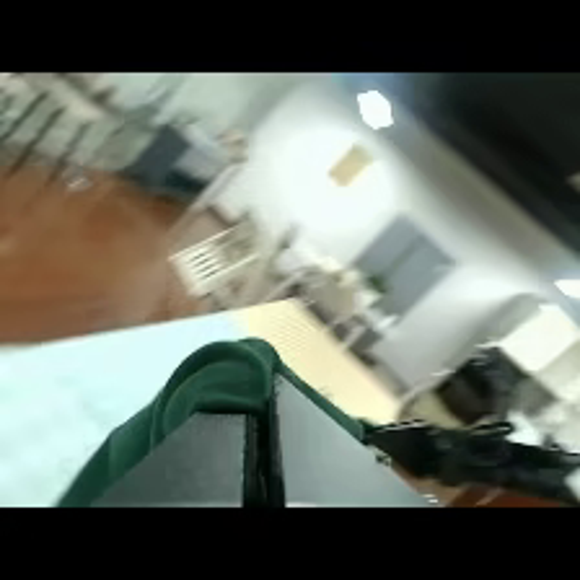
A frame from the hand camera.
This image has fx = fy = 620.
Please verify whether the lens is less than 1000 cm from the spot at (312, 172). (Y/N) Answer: Y
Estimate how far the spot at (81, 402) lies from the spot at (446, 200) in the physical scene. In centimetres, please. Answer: around 409 cm
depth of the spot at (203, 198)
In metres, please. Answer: around 5.29 m
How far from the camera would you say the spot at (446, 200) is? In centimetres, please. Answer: around 468 cm
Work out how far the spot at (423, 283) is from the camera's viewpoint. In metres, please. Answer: around 4.82 m
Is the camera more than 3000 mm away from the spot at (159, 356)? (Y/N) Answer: N
